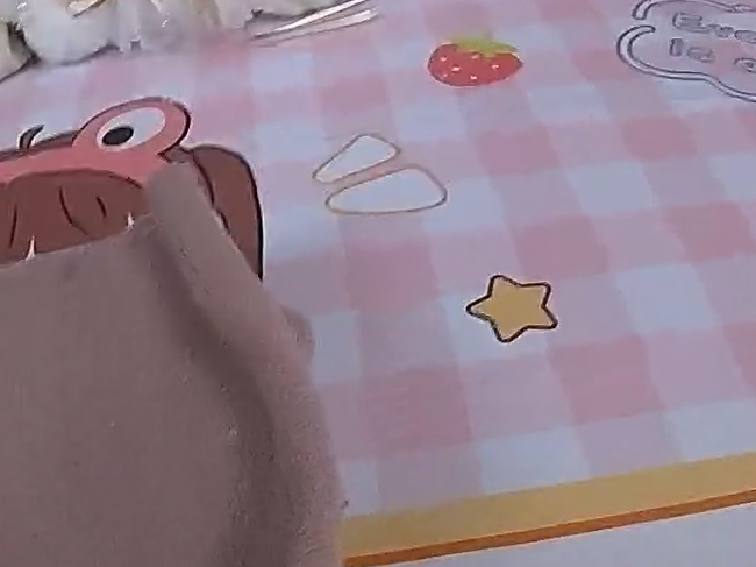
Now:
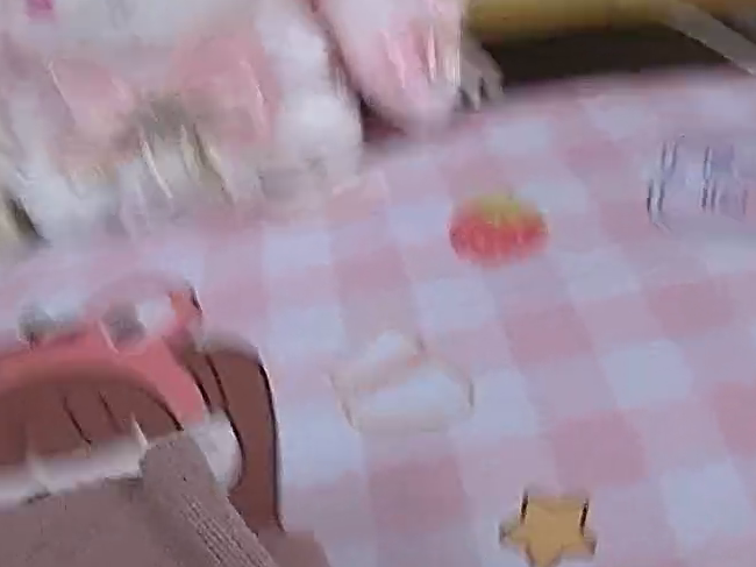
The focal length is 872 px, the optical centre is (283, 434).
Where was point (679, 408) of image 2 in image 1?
[639, 216]
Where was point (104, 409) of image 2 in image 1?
[98, 205]
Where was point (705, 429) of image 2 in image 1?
[662, 235]
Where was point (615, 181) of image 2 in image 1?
[589, 28]
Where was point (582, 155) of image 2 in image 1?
[558, 5]
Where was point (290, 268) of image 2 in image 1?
[277, 86]
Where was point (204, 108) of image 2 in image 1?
out of view
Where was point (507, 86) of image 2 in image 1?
out of view
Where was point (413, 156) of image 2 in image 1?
out of view
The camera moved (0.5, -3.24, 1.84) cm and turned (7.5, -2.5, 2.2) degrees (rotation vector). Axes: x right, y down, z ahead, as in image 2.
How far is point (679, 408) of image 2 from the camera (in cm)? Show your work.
Match in image 1: (639, 216)
Lens distortion: too large to triangulate
Depth by eye ≈ 23.9 cm
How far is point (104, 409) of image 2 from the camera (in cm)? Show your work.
Match in image 1: (98, 205)
Lens distortion: too large to triangulate
Depth by eye ≈ 30.1 cm
